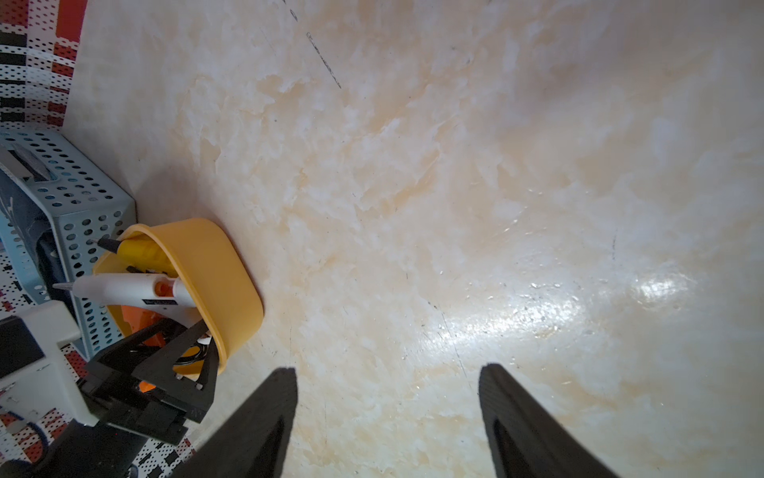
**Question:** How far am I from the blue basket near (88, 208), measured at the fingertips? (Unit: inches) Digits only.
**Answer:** 17.3

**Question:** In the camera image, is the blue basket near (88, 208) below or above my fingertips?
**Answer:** above

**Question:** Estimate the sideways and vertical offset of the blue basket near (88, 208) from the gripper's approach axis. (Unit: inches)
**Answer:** 14.4 left, 1.2 down

